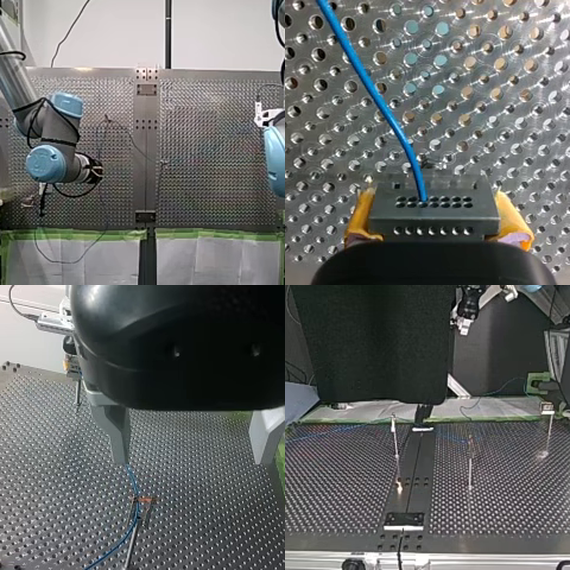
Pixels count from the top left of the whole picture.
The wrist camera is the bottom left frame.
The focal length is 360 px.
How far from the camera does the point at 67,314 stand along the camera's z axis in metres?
0.754

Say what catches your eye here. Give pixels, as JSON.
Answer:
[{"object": "small clip", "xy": [141, 500]}]

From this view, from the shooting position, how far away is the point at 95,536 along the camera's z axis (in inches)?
25.32

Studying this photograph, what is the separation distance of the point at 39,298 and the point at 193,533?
1.195 m

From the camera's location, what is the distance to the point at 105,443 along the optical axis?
871 millimetres

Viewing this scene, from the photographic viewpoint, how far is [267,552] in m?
0.673

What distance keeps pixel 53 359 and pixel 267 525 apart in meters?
1.225

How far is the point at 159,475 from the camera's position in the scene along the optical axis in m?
0.807

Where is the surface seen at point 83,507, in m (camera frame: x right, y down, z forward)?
(-0.112, 0.153, 0.694)

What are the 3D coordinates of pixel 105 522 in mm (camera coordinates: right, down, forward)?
(-69, 178, 670)

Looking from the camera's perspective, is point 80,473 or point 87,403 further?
point 87,403

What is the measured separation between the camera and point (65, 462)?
79.1 centimetres

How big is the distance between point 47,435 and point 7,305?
884 mm

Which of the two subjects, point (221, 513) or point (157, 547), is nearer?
point (157, 547)

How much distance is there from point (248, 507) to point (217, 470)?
123 millimetres

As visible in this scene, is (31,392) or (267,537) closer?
(267,537)

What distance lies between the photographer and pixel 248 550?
2.196 ft

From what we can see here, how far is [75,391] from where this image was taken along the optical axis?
1.055 metres
